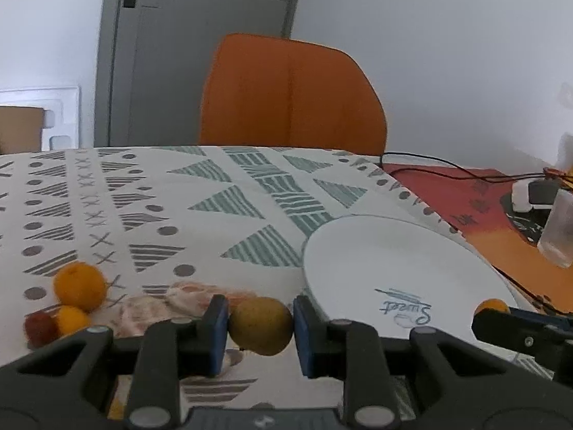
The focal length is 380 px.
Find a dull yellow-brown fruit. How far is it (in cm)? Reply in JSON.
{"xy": [259, 321], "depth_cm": 12.9}
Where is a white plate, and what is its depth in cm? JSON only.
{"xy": [391, 275], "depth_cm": 35.3}
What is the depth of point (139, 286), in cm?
29.2
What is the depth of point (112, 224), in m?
0.341
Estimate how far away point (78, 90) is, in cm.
146.5
